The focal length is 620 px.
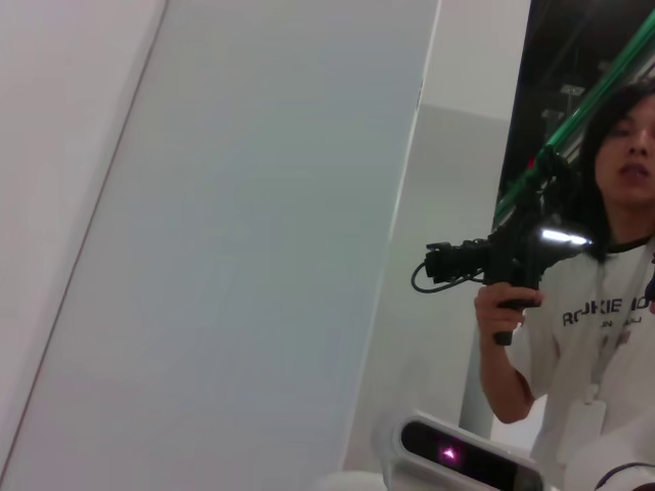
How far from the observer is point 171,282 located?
2.566 feet

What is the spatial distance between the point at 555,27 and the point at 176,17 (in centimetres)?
340.5

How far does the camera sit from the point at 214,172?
2.693ft

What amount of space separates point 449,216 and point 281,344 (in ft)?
3.97

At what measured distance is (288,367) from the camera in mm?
765

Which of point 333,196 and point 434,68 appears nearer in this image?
point 333,196

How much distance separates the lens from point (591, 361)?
3.218ft

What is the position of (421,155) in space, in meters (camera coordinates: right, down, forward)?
(0.308, -0.285, 1.922)

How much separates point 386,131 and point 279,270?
0.785ft

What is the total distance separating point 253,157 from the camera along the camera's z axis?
82.7 cm

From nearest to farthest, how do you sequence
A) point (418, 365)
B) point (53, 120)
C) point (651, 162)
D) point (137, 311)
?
point (53, 120), point (137, 311), point (651, 162), point (418, 365)

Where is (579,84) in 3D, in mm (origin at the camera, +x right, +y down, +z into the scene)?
(1597, -1015, 3887)

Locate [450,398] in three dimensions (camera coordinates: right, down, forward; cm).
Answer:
(36.6, 42.5, 176.8)

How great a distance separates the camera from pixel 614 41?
11.790ft

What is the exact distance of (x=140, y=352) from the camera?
2.501 ft

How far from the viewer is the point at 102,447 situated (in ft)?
2.43

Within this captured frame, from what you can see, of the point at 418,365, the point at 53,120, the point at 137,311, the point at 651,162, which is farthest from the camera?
the point at 418,365

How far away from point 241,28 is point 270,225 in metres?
0.30

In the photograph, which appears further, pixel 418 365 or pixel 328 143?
pixel 418 365

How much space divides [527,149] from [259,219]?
12.881 ft

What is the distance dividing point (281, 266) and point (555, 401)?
53.7 cm

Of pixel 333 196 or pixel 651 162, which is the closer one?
pixel 333 196

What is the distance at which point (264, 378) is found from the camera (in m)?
0.76
